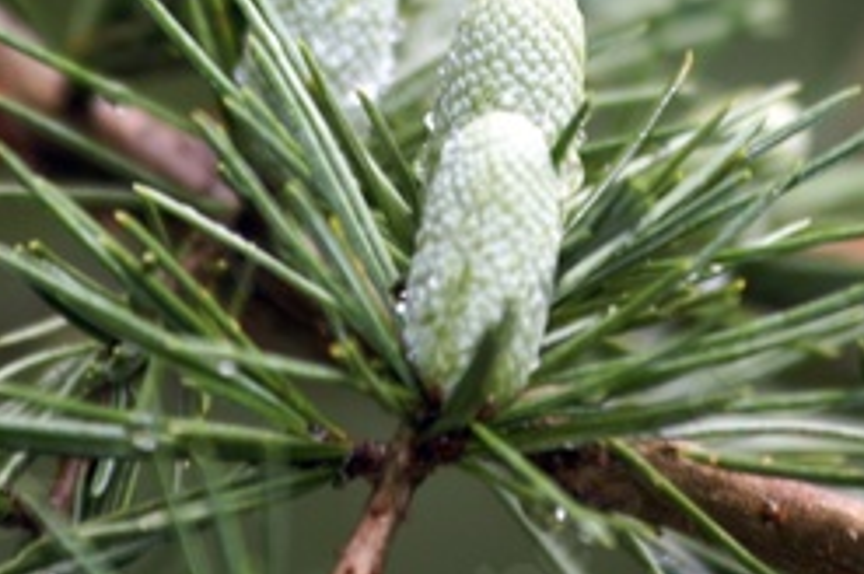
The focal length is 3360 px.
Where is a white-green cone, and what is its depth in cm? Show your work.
Position in the image: (484, 253)
Edges: (449, 393), (508, 113)
Size in the image = √((508 - 449)² + (393 - 113)²) = 286 px
Actual size ≈ 2.1 cm
Distance = focal length × actual size / size in the image = 3360 × 2.1 / 286 = 24.7 cm
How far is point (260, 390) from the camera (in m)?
0.249
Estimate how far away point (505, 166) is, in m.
0.246
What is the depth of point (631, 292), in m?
0.262
